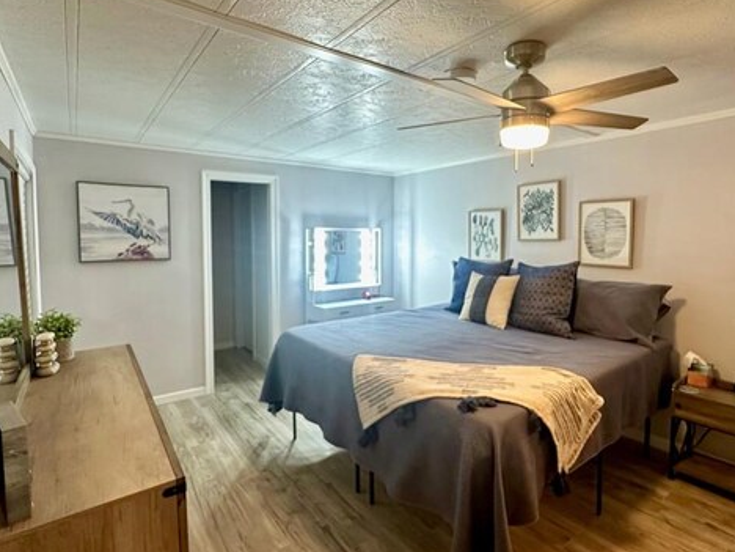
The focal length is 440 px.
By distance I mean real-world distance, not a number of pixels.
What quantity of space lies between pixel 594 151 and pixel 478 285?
54.0 inches

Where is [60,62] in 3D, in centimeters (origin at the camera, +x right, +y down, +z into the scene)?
(-137, -96, 205)

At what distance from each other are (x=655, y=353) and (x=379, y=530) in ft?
6.46

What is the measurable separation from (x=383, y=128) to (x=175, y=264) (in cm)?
228

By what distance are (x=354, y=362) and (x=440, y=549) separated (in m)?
0.99

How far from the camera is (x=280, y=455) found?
3.14 m

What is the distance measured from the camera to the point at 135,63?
203 cm

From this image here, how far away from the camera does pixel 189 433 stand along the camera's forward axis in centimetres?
352

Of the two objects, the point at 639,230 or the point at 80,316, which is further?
the point at 80,316

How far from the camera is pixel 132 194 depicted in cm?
383

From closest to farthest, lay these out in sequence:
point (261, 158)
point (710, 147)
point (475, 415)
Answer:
1. point (475, 415)
2. point (710, 147)
3. point (261, 158)

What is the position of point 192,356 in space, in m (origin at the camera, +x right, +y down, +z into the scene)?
(-1.59, 0.73, 4.24)

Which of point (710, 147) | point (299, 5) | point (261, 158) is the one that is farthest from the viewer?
point (261, 158)

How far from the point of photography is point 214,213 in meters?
5.81

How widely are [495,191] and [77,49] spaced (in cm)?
331

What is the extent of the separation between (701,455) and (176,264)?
4.28 meters

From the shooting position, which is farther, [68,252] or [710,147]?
[68,252]

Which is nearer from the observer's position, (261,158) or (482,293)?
(482,293)

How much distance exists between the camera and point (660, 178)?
2.91 m

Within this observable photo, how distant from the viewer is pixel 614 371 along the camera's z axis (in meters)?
2.32

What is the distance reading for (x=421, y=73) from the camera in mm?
2034

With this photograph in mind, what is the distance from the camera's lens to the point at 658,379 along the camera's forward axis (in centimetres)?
275

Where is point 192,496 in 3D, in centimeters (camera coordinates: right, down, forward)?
(-99, 126, 269)
